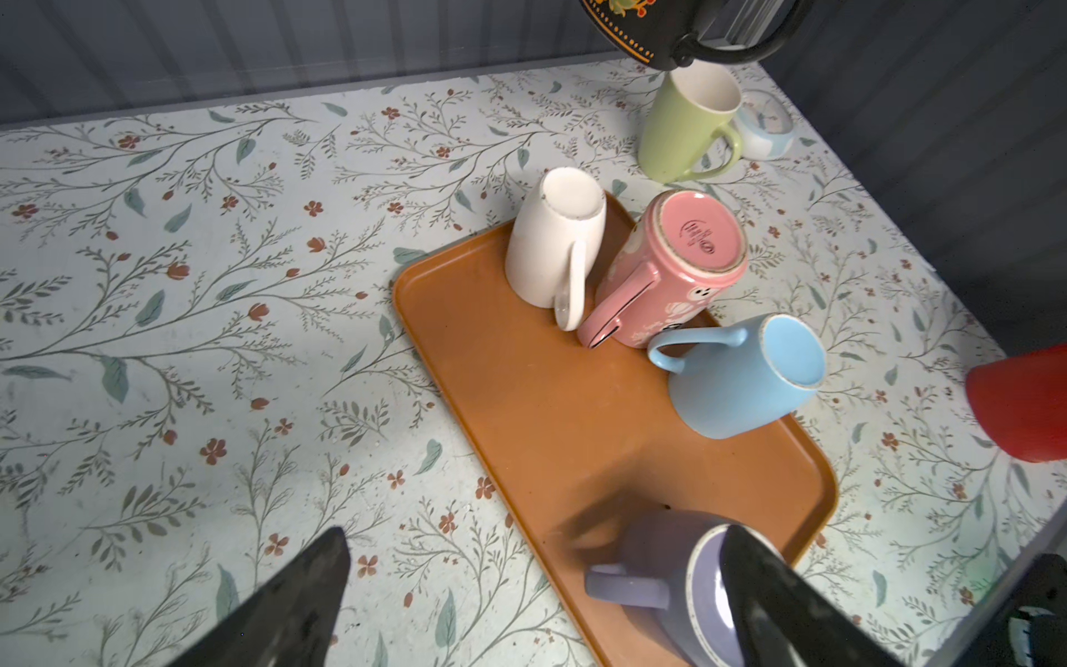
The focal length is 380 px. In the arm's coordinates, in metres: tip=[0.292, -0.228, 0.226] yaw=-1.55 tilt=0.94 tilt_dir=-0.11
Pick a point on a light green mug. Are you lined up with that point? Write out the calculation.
Light green mug: at (694, 130)
Spot straight below the gripper: (481, 540)
Offset right in the image ≈ 0.199 m
Offset up in the image ≈ 0.354 m
Image right, in the arm's axes = (cos(yaw), sin(yaw)) = (cos(-1.55), sin(-1.55)) = (0.021, -1.000)
Image up, in the arm's axes = (-sin(yaw), cos(yaw)) = (1.000, 0.021)
Move = offset right × image right + offset up × image up = 0.199 × (0.021, -1.000) + 0.354 × (1.000, 0.021) = (0.358, -0.192) m
New position = tip + move = (0.292, -0.228) + (0.358, -0.192) = (0.650, -0.420) m
Length of the move = √(0.358² + (-0.192)²) = 0.406 m
Lined up (within 0.02 m)? 0.406 ≥ 0.02, so no
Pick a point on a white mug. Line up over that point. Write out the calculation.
White mug: at (557, 232)
Spot straight below the gripper: (481, 540)
Offset right in the image ≈ 0.042 m
Offset up in the image ≈ 0.196 m
Image right, in the arm's axes = (cos(yaw), sin(yaw)) = (cos(-1.55), sin(-1.55)) = (0.021, -1.000)
Image up, in the arm's axes = (-sin(yaw), cos(yaw)) = (1.000, 0.021)
Move = offset right × image right + offset up × image up = 0.042 × (0.021, -1.000) + 0.196 × (1.000, 0.021) = (0.197, -0.038) m
New position = tip + move = (0.292, -0.228) + (0.197, -0.038) = (0.489, -0.266) m
Length of the move = √(0.197² + (-0.038)²) = 0.201 m
Already lined up (within 0.02 m)? 0.201 ≥ 0.02, so no
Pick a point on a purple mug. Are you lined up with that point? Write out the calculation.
Purple mug: at (664, 575)
Spot straight below the gripper: (481, 540)
Offset right in the image ≈ 0.106 m
Offset up in the image ≈ -0.018 m
Image right, in the arm's axes = (cos(yaw), sin(yaw)) = (cos(-1.55), sin(-1.55)) = (0.021, -1.000)
Image up, in the arm's axes = (-sin(yaw), cos(yaw)) = (1.000, 0.021)
Move = offset right × image right + offset up × image up = 0.106 × (0.021, -1.000) + (-0.018) × (1.000, 0.021) = (-0.016, -0.106) m
New position = tip + move = (0.292, -0.228) + (-0.016, -0.106) = (0.276, -0.334) m
Length of the move = √((-0.016)² + (-0.106)²) = 0.107 m
Lined up (within 0.02 m)? 0.107 ≥ 0.02, so no
